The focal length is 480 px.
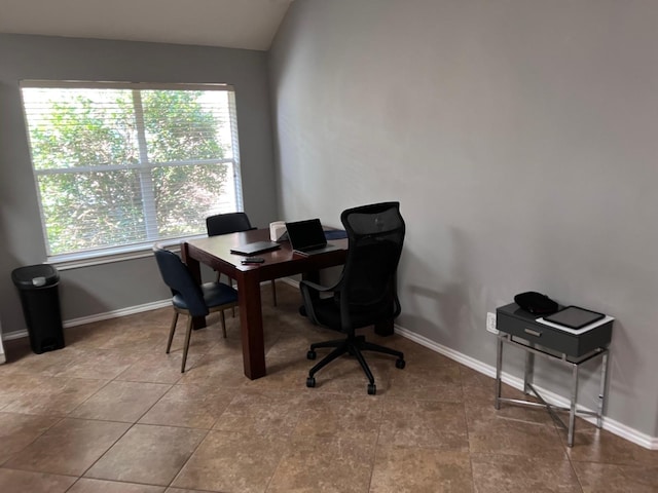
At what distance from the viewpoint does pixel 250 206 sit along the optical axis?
15.8 ft

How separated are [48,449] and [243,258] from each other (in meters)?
1.44

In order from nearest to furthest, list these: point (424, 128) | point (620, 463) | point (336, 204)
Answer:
point (620, 463) → point (424, 128) → point (336, 204)

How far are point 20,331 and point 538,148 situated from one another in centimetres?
395

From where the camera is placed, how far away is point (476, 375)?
9.78 feet

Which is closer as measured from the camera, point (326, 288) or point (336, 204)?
point (326, 288)

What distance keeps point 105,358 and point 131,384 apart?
0.52 m

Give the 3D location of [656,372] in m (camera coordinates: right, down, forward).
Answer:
(1.49, 0.57, 2.19)

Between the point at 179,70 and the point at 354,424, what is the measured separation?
3314 mm

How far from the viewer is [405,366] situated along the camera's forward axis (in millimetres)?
3115

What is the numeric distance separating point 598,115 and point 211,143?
131 inches

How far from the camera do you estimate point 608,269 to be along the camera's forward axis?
228 centimetres

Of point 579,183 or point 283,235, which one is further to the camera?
point 283,235

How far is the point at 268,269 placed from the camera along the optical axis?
9.53 feet

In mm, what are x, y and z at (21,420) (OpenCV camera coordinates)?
(-1709, 967, 2672)

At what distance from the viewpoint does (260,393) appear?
2.85 meters

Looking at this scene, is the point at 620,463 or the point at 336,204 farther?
the point at 336,204

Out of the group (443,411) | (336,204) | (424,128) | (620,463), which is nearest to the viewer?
(620,463)

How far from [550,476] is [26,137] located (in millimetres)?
4037

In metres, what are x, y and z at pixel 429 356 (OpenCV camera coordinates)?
(0.68, 0.75, 3.25)

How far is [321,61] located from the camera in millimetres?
3904

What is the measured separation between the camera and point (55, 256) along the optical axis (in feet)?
12.9

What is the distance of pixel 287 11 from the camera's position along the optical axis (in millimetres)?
4219
